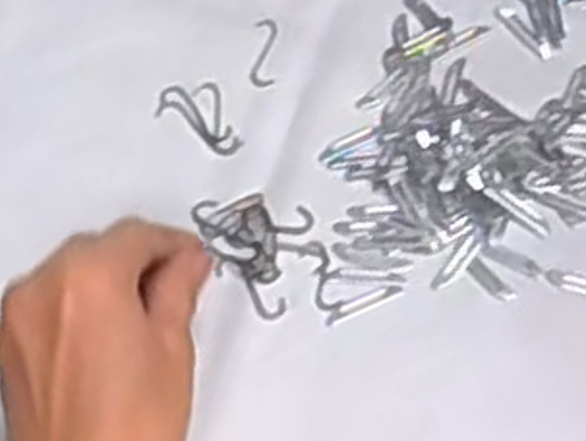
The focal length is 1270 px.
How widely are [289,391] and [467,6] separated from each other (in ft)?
0.70

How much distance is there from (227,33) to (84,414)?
0.25m

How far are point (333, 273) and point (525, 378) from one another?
9.1cm

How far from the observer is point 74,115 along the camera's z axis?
0.58 meters

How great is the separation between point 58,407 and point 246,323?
0.442ft

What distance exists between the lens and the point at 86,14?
608 mm

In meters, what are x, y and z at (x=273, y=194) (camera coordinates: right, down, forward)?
(-0.008, -0.011, 0.551)

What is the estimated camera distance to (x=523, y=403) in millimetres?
509

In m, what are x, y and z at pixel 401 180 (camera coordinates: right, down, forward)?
(0.047, -0.017, 0.553)

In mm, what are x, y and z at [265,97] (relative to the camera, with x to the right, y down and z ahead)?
(-12, -55, 578)

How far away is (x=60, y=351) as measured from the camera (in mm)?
403

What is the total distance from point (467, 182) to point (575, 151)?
5.2cm

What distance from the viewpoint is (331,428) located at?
0.50 metres

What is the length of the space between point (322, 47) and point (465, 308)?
145 mm

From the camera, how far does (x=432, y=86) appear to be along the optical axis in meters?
0.58

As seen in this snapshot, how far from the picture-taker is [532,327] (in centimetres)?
52.4

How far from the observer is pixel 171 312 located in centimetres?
44.0

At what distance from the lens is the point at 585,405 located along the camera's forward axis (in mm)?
508
